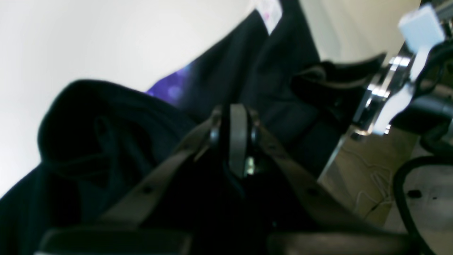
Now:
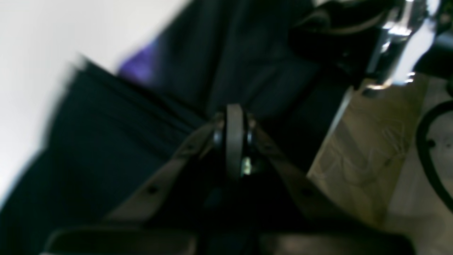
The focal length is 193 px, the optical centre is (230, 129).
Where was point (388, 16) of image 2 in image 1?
[371, 80]
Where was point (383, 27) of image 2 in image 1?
[367, 88]
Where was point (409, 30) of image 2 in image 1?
[387, 93]
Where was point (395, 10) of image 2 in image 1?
[378, 76]
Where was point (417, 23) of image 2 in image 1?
[396, 88]
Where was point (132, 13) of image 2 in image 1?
[169, 47]
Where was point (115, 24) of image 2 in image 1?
[155, 54]
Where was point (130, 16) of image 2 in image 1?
[167, 49]
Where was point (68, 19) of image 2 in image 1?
[118, 45]
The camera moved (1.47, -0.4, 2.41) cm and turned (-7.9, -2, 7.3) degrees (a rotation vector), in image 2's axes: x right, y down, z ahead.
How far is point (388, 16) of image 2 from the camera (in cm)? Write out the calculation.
Match in image 1: (371, 80)
Lens distortion: small
Without the rotation = (371, 80) rotated by (7.9, 2, -7.3) degrees = (380, 29)
Parallax in y = 29 - 16 = 13 px
Pixels from centre = 29 - 129 = -100 px
Depth = (focal length × move down - pixels from centre × move ahead) / parallax = (193 × (-0.4) - (-100) × 2.41) / 13 = (-77.2 - (-241)) / 13 = 163.8 / 13 = 12.6 cm
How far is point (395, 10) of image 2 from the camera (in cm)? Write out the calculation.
Match in image 1: (378, 76)
Lens distortion: small
Without the rotation = (378, 76) rotated by (7.9, 2, -7.3) degrees = (388, 23)
Parallax in y = 23 - 10 = 13 px
Pixels from centre = 23 - 129 = -106 px
Depth = (focal length × move down - pixels from centre × move ahead) / parallax = (193 × (-0.4) - (-106) × 2.41) / 13 = (-77.2 - (-255.46)) / 13 = 178.26 / 13 = 13.7 cm
